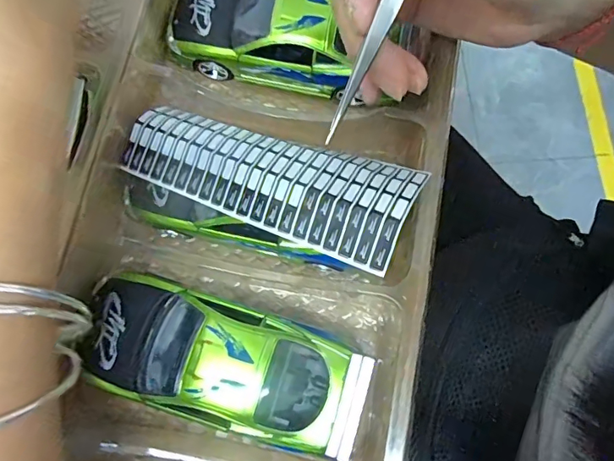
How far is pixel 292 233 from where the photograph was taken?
7.93 inches

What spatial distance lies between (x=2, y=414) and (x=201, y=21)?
19.4 cm

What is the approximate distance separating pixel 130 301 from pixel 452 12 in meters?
0.190

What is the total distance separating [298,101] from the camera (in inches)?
10.38

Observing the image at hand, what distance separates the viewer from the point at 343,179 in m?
0.200

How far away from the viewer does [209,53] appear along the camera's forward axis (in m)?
0.240

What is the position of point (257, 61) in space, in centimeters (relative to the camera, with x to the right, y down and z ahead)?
(-2.5, -8.6, 23.9)

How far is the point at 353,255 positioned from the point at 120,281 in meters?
0.106

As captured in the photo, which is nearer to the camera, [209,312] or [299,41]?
[209,312]

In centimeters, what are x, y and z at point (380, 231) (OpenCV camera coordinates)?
(2.9, 0.0, 18.8)

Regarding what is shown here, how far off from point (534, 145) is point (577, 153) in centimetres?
9.6

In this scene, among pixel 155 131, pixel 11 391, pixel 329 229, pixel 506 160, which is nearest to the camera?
pixel 11 391

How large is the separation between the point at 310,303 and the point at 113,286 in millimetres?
93

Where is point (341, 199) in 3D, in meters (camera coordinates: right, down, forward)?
(0.014, -0.013, 0.194)

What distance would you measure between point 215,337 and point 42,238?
3.06 inches

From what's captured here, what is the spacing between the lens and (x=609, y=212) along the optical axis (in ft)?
1.587

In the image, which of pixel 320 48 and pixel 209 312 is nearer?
pixel 209 312

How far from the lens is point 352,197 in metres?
0.194

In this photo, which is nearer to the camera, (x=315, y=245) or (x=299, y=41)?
(x=315, y=245)

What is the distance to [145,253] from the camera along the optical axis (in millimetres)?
244

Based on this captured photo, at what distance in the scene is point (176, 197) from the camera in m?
0.220

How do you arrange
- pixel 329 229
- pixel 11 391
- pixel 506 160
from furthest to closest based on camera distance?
pixel 506 160, pixel 329 229, pixel 11 391

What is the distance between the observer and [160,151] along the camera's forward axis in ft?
0.736
